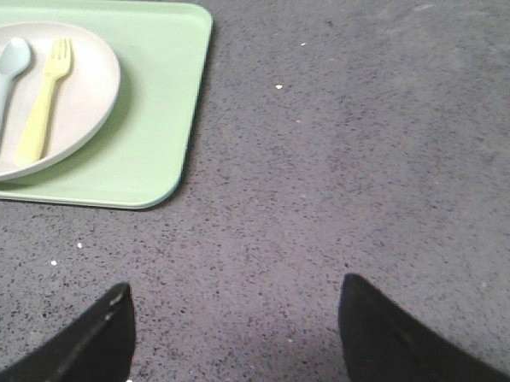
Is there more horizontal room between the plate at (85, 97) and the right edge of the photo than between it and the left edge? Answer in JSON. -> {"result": "yes"}
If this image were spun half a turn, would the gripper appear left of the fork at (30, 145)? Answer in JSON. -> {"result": "yes"}
